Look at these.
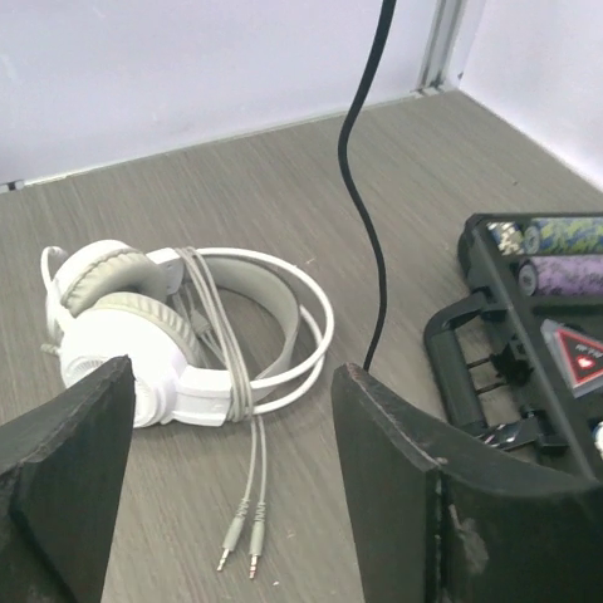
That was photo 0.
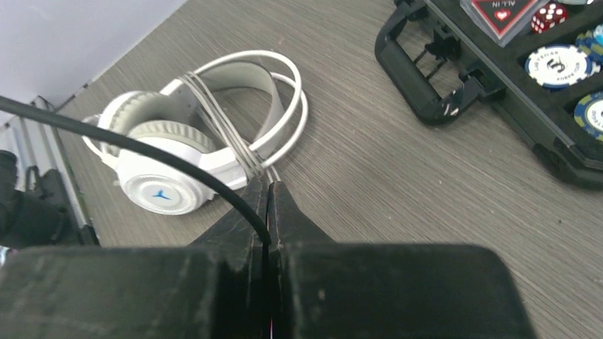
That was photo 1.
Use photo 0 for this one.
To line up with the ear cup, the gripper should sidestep left.
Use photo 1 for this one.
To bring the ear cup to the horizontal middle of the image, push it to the right.
